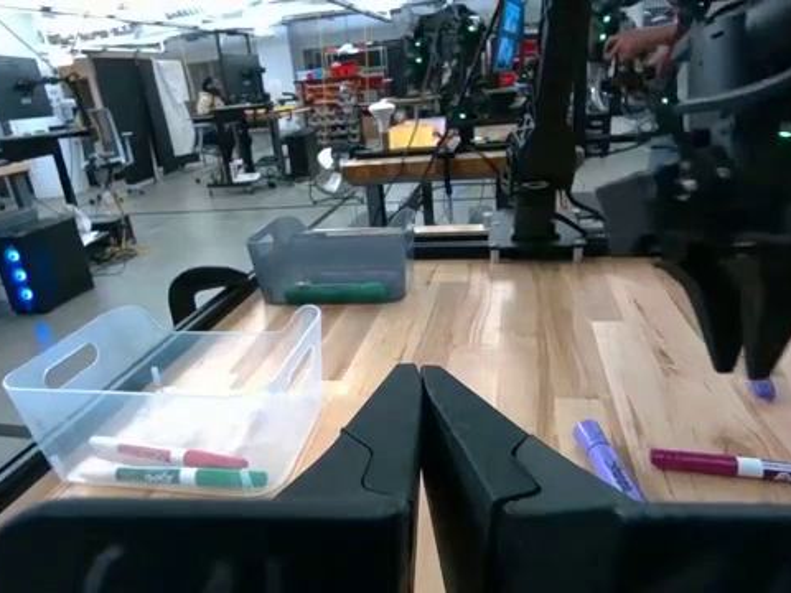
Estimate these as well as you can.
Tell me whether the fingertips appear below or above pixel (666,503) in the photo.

above

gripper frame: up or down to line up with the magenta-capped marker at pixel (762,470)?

down

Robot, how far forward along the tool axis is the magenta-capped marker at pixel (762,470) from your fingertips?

17 cm

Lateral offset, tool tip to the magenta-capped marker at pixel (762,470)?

22 cm to the right

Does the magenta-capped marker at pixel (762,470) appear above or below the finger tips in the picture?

below

